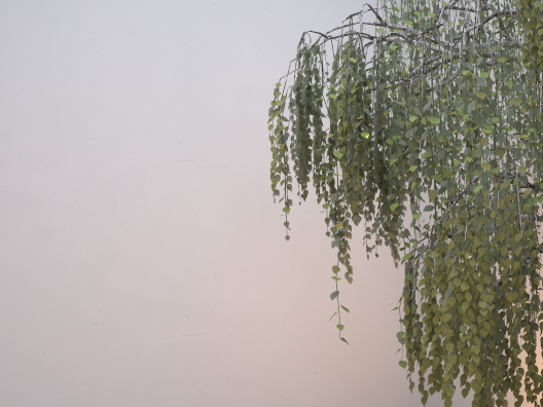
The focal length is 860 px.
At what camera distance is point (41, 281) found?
4.40 metres

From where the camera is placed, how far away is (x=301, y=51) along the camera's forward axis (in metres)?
2.85

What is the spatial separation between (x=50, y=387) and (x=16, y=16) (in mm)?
1700

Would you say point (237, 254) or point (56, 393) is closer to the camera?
point (56, 393)

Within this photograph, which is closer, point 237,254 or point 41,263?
point 41,263

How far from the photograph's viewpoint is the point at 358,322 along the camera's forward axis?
4960 millimetres

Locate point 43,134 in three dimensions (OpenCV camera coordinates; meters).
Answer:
(-0.99, -0.31, 4.51)

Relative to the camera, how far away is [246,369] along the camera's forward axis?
4.68 metres

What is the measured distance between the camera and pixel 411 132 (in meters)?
2.41

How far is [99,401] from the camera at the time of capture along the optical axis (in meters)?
4.40

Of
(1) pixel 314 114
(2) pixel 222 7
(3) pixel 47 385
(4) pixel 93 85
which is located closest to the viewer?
(1) pixel 314 114

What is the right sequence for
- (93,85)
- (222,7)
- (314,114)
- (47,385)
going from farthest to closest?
(222,7), (93,85), (47,385), (314,114)

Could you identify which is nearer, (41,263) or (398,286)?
(41,263)

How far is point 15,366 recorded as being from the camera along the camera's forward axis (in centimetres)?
431

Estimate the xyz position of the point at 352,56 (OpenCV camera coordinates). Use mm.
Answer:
(226, -445, 2684)

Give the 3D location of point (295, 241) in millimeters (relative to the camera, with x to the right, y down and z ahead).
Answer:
(129, 203, 4900)

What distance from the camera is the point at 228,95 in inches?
193

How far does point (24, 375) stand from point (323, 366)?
1409 millimetres

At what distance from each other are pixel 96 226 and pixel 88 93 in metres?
0.64

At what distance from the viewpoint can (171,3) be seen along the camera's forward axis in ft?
15.9

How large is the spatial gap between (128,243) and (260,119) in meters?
0.94

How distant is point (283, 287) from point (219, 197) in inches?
22.6

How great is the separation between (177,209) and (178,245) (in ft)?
0.59
